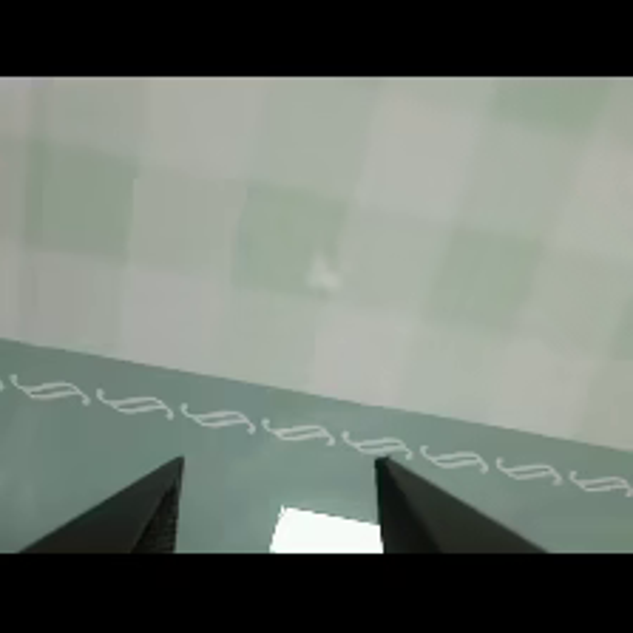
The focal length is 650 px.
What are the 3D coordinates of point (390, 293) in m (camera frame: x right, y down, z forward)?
(0.030, -0.009, 0.266)

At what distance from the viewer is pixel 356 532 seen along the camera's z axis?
0.303 meters

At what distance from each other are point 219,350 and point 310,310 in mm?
41

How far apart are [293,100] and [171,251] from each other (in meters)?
0.072

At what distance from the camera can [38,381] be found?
0.864 feet

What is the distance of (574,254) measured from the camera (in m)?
0.267

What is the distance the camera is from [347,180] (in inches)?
9.83

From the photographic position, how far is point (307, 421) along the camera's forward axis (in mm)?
282

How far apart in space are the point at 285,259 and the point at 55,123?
0.097 metres

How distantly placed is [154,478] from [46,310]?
0.115m

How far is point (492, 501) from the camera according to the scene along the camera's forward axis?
0.303 m

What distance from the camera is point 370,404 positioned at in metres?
0.282

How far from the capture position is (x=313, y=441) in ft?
0.937

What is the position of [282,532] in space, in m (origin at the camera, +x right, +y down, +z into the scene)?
(-0.016, 0.101, 0.299)

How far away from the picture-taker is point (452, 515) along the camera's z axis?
152 mm

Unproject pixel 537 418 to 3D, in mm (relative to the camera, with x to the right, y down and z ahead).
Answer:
(97, 45, 291)

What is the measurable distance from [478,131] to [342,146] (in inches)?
1.99

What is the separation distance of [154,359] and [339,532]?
12.0cm
